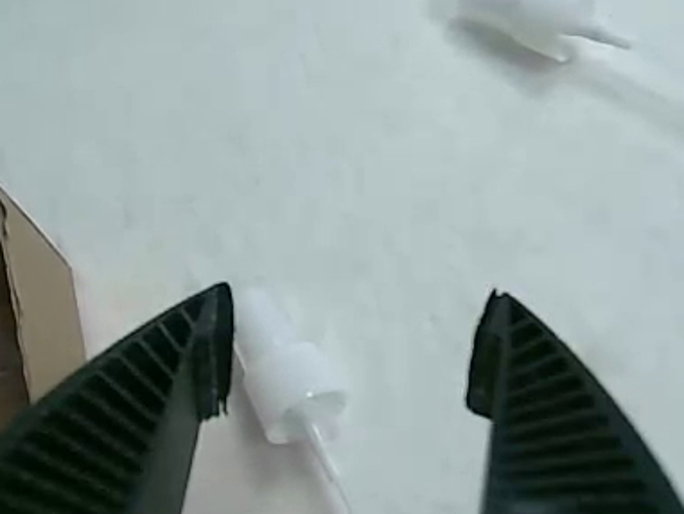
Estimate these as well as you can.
Is pixel (x=473, y=132) more remote from the camera than pixel (x=535, y=459)?
Answer: Yep
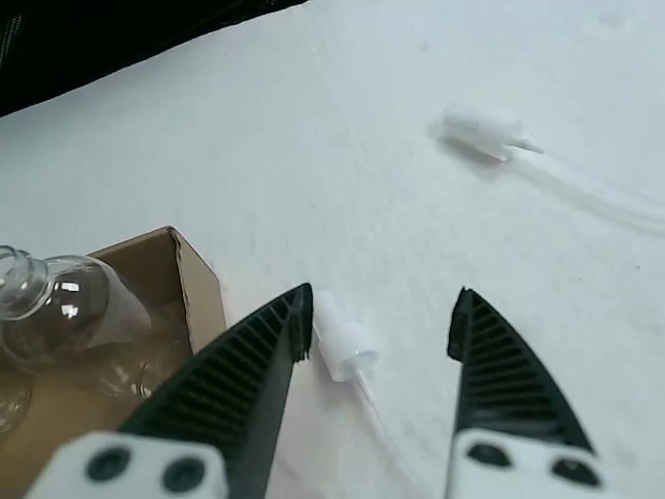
Is pixel (x=215, y=34) more remote from the camera than pixel (x=634, y=78)?
Answer: Yep
